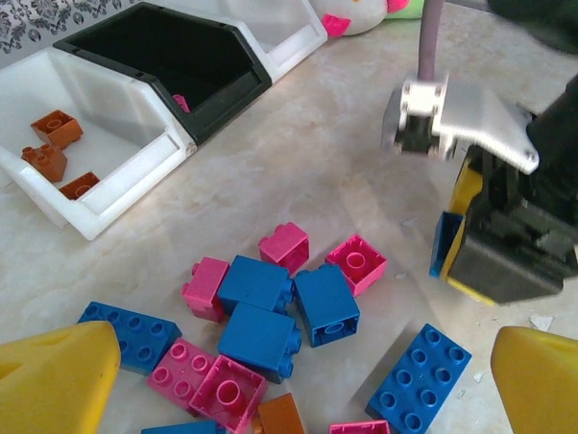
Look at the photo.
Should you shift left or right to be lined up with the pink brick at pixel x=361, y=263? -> Right.
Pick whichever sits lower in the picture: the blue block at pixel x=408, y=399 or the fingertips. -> The blue block at pixel x=408, y=399.
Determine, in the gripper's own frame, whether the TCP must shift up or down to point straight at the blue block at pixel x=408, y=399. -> Down.
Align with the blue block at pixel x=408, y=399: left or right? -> Right.
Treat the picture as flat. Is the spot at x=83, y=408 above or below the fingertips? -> Below.
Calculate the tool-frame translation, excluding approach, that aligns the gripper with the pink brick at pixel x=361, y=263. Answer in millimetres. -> Right: 41 millimetres, down: 84 millimetres.
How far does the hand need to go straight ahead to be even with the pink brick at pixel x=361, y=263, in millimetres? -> About 157 millimetres.
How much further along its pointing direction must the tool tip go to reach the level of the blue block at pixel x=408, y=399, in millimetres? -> About 72 millimetres.
